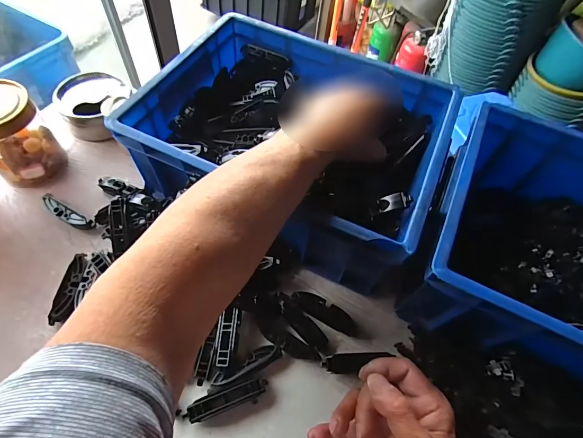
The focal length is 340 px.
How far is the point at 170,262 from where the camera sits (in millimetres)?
196

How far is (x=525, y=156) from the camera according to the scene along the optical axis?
43.3cm

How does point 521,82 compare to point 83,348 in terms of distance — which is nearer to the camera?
point 83,348

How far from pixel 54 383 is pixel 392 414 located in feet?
0.769

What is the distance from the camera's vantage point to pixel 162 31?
2.707 feet

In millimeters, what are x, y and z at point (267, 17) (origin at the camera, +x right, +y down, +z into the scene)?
(-135, -1094, 1877)

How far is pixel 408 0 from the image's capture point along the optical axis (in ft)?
4.621

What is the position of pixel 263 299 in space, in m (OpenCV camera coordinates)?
(-0.033, 0.092, 0.391)

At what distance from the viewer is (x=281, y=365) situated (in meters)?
0.365

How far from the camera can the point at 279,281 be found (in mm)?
410

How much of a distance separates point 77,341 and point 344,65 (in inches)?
17.25

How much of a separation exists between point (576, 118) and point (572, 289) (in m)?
1.047

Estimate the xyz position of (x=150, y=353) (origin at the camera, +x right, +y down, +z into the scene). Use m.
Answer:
(-0.074, 0.070, 0.176)

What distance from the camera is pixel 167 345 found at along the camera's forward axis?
18.7cm

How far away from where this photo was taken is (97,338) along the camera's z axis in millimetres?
165

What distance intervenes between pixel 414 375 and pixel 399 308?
4.22 inches

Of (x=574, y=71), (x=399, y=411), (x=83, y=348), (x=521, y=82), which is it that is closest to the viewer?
(x=83, y=348)

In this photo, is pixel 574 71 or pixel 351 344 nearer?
pixel 351 344

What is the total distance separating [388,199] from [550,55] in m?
1.218

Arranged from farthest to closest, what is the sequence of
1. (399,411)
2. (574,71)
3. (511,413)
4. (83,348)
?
(574,71) → (511,413) → (399,411) → (83,348)

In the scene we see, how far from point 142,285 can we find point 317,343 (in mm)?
239

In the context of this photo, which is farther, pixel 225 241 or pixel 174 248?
pixel 225 241

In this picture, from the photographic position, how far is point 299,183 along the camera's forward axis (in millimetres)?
297
